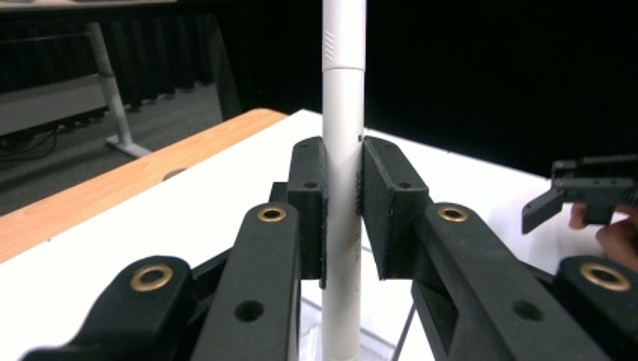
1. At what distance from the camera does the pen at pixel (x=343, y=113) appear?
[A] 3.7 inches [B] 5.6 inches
A
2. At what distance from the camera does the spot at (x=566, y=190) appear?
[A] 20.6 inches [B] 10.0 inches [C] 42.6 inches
B
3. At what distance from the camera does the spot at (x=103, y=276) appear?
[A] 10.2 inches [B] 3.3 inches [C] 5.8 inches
A
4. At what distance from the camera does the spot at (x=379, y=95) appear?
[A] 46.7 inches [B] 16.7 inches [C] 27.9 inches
C
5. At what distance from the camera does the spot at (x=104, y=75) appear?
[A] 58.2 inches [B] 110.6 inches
A
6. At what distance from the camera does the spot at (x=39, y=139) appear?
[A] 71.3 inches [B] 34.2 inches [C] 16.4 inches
A
